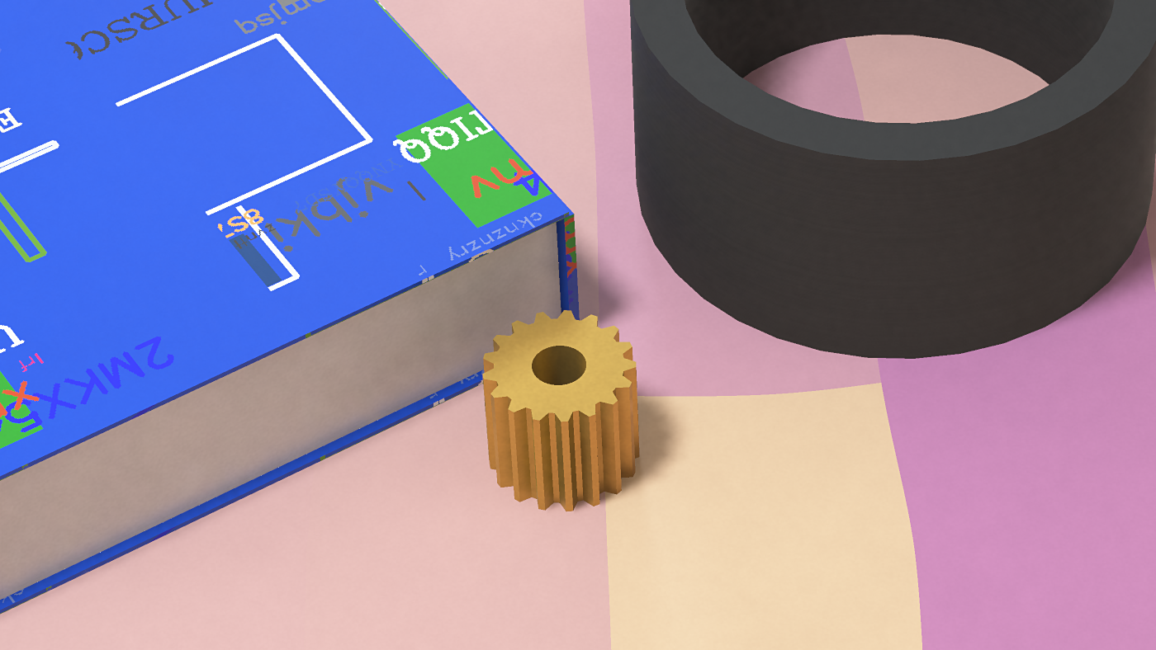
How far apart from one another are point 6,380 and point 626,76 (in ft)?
0.494

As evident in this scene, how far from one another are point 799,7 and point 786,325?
0.252ft

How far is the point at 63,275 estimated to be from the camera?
70.2 centimetres

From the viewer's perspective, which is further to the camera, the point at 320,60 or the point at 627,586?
the point at 320,60

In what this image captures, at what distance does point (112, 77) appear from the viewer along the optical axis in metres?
0.737

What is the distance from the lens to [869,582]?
0.690m

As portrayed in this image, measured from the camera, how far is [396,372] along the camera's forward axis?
0.713 meters

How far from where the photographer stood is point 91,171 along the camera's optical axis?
2.362 ft

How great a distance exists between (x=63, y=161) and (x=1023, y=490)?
17.6 centimetres

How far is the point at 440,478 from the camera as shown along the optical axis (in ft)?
2.328

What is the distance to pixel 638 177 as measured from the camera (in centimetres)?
75.0

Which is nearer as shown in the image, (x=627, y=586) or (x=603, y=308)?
(x=627, y=586)

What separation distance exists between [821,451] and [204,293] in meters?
0.109

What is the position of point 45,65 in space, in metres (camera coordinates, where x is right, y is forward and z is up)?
(-0.095, 0.740, 0.046)

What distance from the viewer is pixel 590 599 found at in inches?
27.15

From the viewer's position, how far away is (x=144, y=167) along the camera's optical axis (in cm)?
72.0

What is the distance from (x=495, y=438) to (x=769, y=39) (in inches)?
4.60

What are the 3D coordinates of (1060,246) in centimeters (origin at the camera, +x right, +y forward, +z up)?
(8.4, 71.7, 1.4)

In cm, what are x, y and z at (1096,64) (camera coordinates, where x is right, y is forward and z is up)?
(8.8, 70.6, 4.4)

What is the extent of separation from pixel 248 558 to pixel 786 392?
0.099 meters
